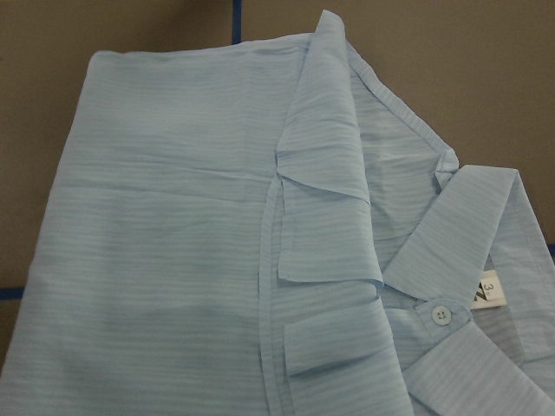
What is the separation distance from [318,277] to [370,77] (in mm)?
209

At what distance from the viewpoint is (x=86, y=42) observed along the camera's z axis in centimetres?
44.9

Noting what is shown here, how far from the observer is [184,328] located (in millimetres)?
281

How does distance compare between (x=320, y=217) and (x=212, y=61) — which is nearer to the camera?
(x=320, y=217)

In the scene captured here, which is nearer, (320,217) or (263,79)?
(320,217)

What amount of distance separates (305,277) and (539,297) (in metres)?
0.157

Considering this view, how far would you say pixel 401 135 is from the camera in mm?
348

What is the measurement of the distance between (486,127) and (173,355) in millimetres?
310

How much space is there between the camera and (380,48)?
1.315 feet

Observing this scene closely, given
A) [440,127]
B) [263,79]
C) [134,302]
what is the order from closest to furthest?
[134,302]
[440,127]
[263,79]

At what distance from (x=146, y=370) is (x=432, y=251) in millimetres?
216

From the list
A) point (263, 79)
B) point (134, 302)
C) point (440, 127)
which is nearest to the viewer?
point (134, 302)

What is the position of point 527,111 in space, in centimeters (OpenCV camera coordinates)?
(21.6, -8.3, 34.6)

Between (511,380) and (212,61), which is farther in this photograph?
(212,61)

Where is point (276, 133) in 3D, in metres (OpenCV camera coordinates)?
(-0.002, -0.066, 0.364)

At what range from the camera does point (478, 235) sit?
0.292m

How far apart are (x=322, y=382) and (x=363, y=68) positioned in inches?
11.27

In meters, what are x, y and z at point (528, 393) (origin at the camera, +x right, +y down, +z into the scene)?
(0.152, 0.113, 0.242)

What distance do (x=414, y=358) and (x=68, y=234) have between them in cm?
27.9

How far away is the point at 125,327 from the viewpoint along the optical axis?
28.6cm

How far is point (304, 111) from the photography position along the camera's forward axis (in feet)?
1.177

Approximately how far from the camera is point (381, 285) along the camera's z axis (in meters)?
0.276

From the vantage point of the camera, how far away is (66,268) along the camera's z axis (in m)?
0.312
